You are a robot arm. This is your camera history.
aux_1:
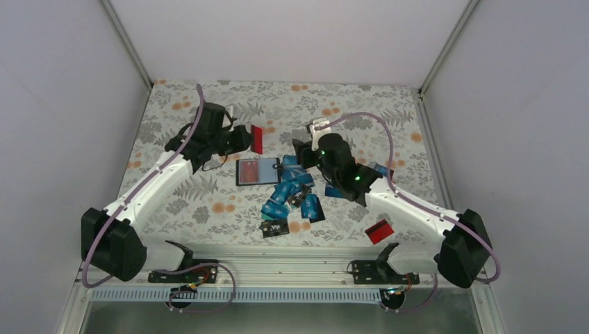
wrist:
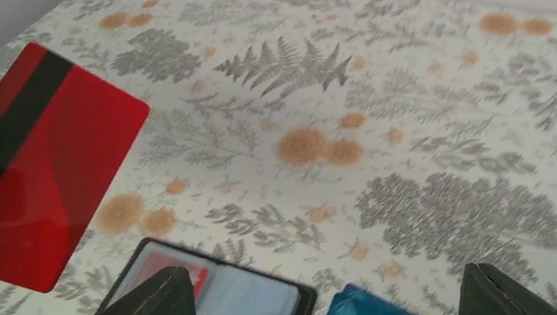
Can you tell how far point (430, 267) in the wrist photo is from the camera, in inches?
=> ~12.9 in
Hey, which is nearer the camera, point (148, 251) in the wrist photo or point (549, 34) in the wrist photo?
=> point (148, 251) in the wrist photo
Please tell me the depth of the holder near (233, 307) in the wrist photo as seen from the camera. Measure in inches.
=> ~13.0 in
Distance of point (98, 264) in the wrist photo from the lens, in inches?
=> ~15.5 in
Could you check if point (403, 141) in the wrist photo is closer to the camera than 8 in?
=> no
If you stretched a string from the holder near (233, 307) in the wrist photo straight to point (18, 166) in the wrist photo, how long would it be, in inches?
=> ~7.7 in
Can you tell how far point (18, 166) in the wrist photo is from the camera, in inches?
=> ~7.0 in
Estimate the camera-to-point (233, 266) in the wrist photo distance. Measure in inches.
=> ~14.2 in
